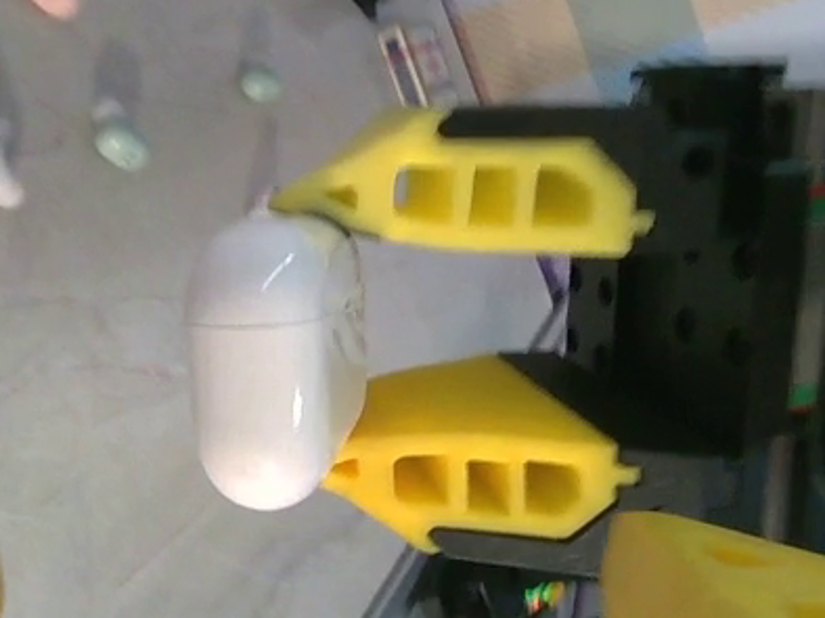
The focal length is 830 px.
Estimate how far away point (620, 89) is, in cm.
68.6
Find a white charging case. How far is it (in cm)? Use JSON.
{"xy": [275, 306], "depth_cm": 11.7}
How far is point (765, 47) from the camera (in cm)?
62.9
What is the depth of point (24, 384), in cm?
25.5
